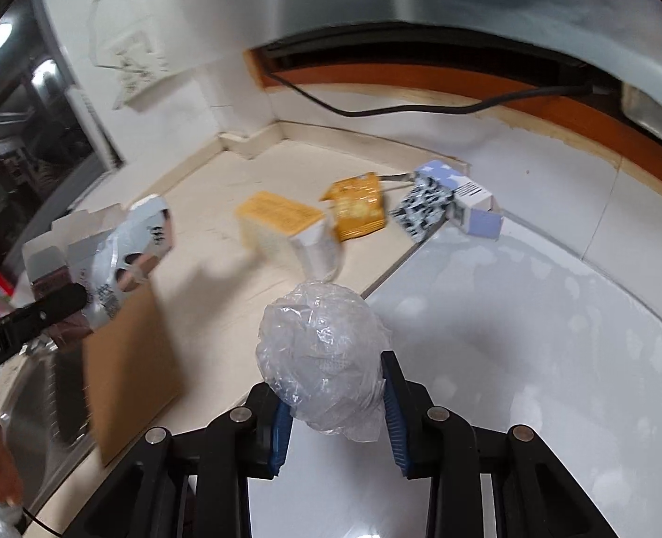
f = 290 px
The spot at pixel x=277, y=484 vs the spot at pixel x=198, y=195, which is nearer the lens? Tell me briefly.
It looks like the spot at pixel x=277, y=484 is nearer.
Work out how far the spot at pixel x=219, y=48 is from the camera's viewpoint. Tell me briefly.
The spot at pixel x=219, y=48 sits about 29.1 cm away.
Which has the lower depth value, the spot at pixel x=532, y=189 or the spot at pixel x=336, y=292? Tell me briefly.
The spot at pixel x=336, y=292 sits closer.
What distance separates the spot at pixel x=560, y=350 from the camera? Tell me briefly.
Close to 16.7 cm.
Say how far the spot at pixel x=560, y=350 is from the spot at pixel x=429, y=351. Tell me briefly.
About 11.1 cm apart.
